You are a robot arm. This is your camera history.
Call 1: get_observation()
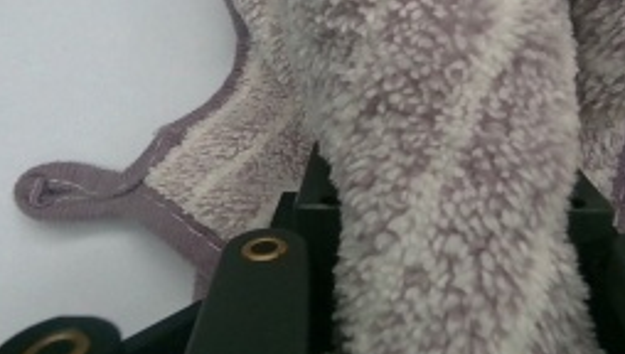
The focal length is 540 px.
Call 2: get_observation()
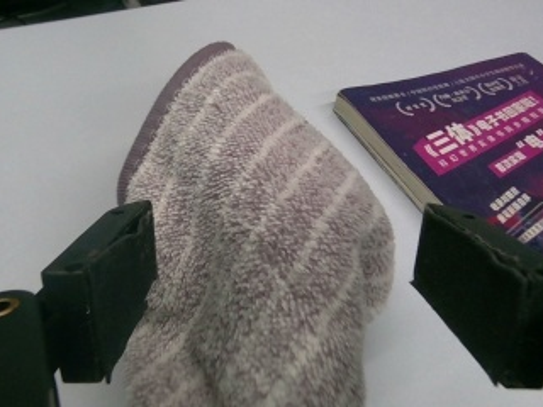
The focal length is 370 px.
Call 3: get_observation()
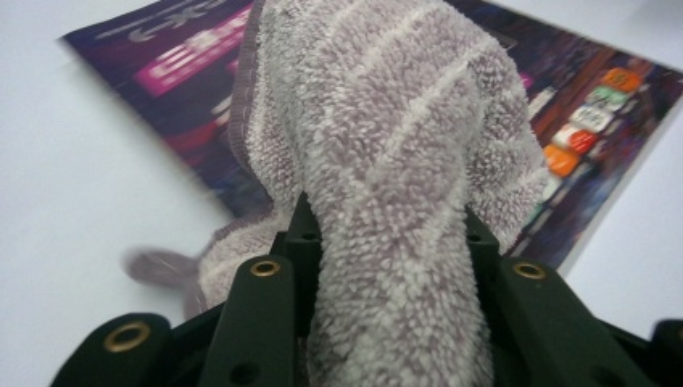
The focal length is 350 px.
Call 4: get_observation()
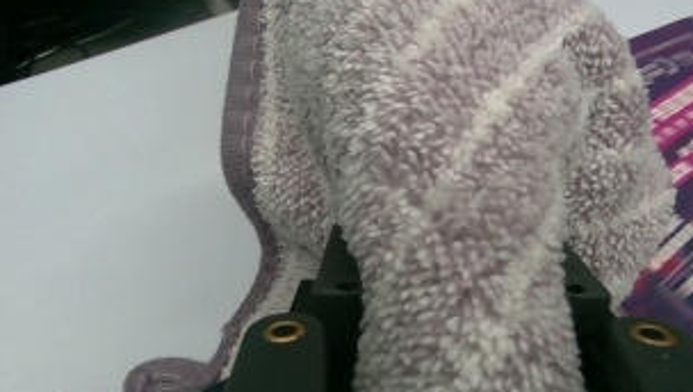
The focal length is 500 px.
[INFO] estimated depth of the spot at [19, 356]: 196 millimetres
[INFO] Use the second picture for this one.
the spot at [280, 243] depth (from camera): 99 millimetres
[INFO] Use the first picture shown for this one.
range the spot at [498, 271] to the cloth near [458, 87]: 24 millimetres
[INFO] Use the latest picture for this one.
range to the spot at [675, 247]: 179 millimetres
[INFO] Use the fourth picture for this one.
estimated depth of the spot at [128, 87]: 313 millimetres
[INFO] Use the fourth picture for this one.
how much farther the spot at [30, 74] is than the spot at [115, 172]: 1336 millimetres
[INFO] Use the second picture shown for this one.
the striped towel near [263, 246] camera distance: 99 millimetres
